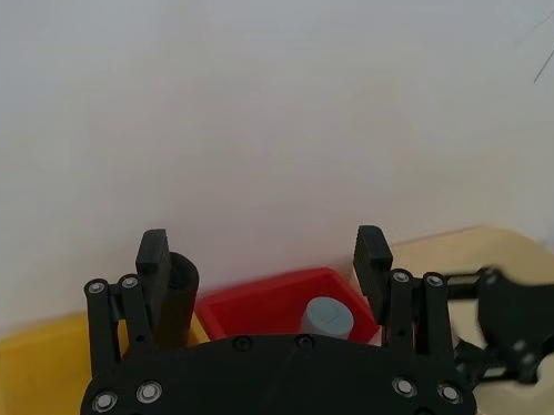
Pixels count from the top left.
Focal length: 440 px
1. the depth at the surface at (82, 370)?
The z-distance from the camera to the surface at (82, 370) is 41.9 centimeters.
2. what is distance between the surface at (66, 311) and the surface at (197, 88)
Taking depth into account, the surface at (66, 311) and the surface at (197, 88) are 24.6 centimeters apart.
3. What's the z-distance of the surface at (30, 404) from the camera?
From the lens, the surface at (30, 404) is about 38.6 centimeters away.
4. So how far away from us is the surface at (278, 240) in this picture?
Looking through the camera, the surface at (278, 240) is about 48.0 centimeters away.
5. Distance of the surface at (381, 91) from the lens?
The surface at (381, 91) lies at roughly 43.9 centimeters from the camera.
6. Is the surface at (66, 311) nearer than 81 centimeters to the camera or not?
yes
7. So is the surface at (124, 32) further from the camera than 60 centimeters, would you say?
no
